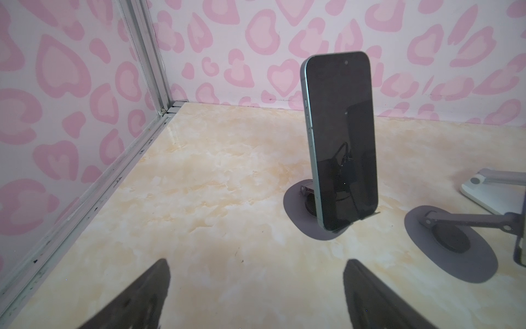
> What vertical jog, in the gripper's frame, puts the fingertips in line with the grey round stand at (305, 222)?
The up/down offset of the grey round stand at (305, 222) from the tool axis, in the gripper's frame, is 7.4 cm down.
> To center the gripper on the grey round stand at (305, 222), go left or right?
Right for the grey round stand at (305, 222).
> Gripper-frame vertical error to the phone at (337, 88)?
The gripper's vertical error to the phone at (337, 88), expressed in its own frame, is 7.1 cm up.
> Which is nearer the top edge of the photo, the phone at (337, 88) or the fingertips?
The phone at (337, 88) is closer to the top edge than the fingertips.
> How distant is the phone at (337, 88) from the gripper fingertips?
The fingertips are 14.4 cm from the phone at (337, 88).
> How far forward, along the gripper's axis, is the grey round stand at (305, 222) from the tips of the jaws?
Still 10.9 cm.
